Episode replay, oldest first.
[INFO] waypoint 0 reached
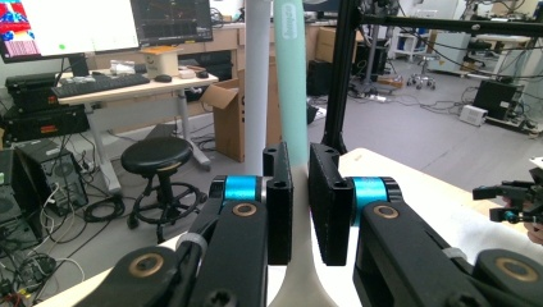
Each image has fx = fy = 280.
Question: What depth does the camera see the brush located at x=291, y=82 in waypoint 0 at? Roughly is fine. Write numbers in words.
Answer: twelve centimetres

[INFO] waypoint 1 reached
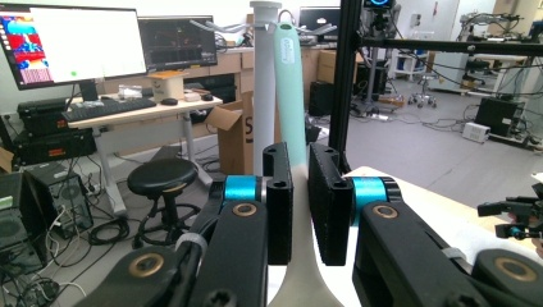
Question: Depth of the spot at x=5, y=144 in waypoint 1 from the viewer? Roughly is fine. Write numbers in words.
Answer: two hundred eleven centimetres

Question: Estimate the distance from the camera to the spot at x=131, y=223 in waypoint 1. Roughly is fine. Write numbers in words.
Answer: one hundred sixty-three centimetres

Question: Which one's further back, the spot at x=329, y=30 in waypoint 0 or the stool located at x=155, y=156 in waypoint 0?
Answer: the spot at x=329, y=30 in waypoint 0

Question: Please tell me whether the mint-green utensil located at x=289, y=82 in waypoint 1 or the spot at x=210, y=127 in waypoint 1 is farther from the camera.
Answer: the spot at x=210, y=127 in waypoint 1

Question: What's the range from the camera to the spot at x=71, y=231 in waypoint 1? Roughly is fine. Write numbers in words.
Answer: one hundred forty-nine centimetres

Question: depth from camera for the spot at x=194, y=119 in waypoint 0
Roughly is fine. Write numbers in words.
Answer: two hundred eighty-two centimetres

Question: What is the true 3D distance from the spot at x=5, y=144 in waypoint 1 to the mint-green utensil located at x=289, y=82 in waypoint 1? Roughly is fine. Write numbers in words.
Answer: two hundred eighty-four centimetres

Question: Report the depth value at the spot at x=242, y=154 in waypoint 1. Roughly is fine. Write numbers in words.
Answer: one hundred ninety-seven centimetres

